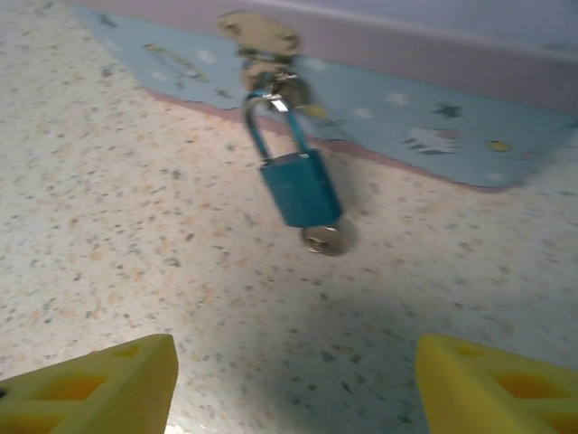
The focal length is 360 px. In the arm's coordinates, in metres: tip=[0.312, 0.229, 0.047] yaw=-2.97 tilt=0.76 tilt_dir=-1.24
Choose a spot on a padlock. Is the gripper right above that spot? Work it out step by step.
Padlock: pixel (302, 192)
Going straight down, the gripper lands at: (310, 344)
Error right in the image ≈ 0.001 m
Error up in the image ≈ 0.048 m
Image right, in the arm's axes = (cos(yaw), sin(yaw)) = (cos(-2.97), sin(-2.97)) = (-0.985, -0.171)
Image up, in the arm's axes = (-sin(yaw), cos(yaw)) = (0.171, -0.985)
Move = error right × image right + error up × image up = 0.001 × (-0.985, -0.171) + 0.048 × (0.171, -0.985) = (0.007, -0.047) m
Goal = tip + move = (0.312, 0.229) + (0.007, -0.047) = (0.319, 0.182) m
Distance to move = √(0.007² + (-0.047)²) = 0.048 m
Lined up (within 0.02 m)? 0.048 ≥ 0.02, so no
